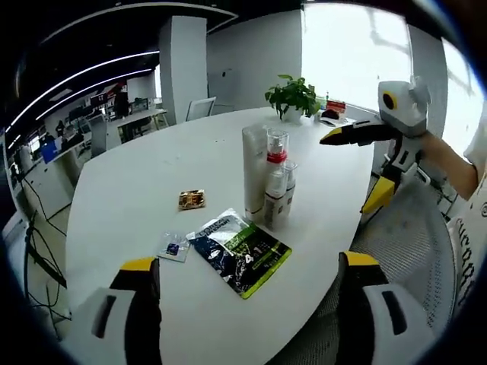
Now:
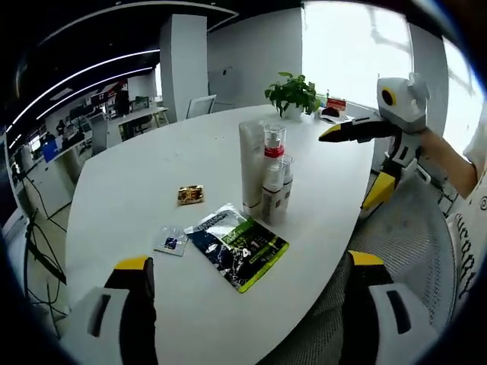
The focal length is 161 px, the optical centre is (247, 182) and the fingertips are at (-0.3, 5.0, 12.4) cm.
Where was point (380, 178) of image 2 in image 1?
[380, 182]
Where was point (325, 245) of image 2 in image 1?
[327, 248]
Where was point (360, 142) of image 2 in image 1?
[360, 145]
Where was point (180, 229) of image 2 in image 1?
[182, 234]
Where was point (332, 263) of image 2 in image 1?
[333, 268]
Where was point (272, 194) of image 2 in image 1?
[274, 200]
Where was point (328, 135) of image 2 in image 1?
[329, 138]
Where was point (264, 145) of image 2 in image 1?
[267, 150]
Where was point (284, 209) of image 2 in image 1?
[287, 214]
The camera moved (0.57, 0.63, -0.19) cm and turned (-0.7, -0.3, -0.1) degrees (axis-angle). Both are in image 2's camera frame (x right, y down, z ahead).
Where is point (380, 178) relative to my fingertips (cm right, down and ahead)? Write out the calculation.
Match in image 1: (380, 182)
Lens distortion: too large to triangulate
Depth by eye: about 18.8 cm
Right of the camera: about 20.9 cm
Down from the camera: about -0.6 cm
Offset = (right, down, depth) - fingertips = (20.9, -0.6, 18.8) - (-0.3, 5.0, 12.4) = (21.2, -5.6, 6.4) cm
Between the fingers? no
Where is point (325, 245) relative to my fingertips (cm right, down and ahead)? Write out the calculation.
Match in image 1: (327, 248)
Lens distortion: too large to triangulate
Depth by eye: about 25.2 cm
Right of the camera: about 14.1 cm
Down from the camera: about 11.4 cm
Offset = (right, down, depth) - fingertips = (14.1, 11.4, 25.2) - (-0.3, 5.0, 12.4) = (14.4, 6.4, 12.8) cm
Between the fingers? no
